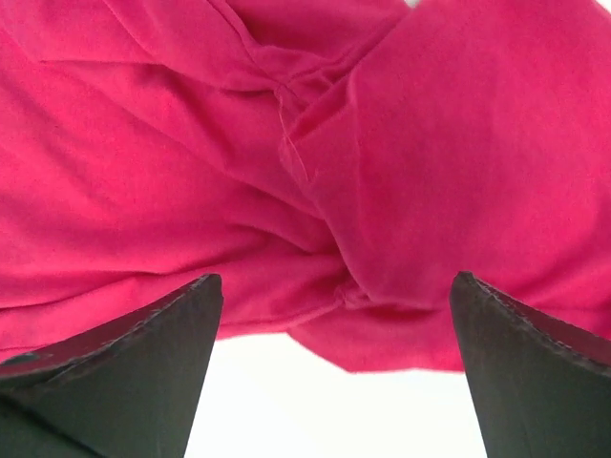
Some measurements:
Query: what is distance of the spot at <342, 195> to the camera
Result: 6.0in
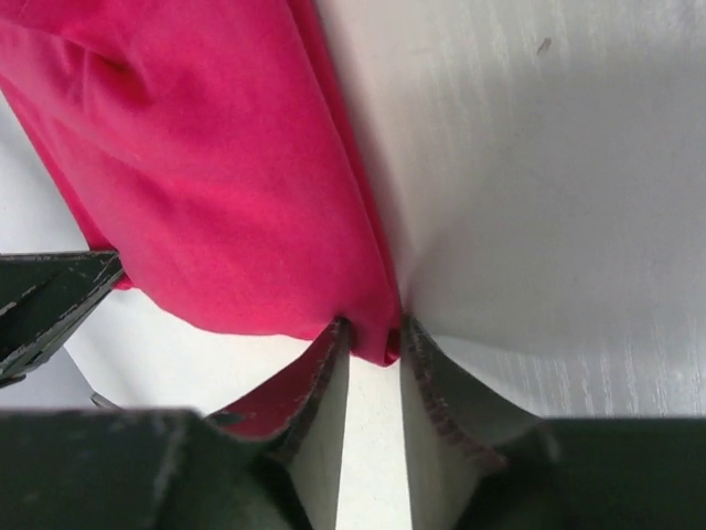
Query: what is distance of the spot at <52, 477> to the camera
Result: 1.2in
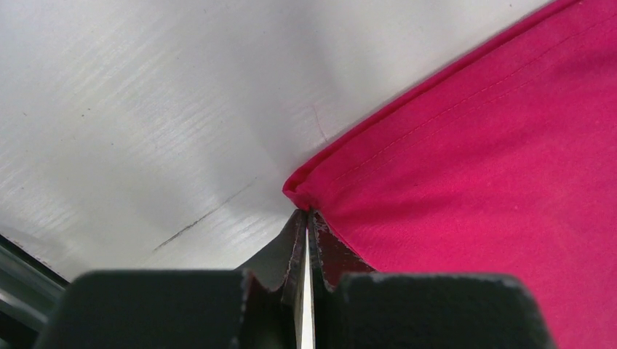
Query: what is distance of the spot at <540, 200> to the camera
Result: 6.5in
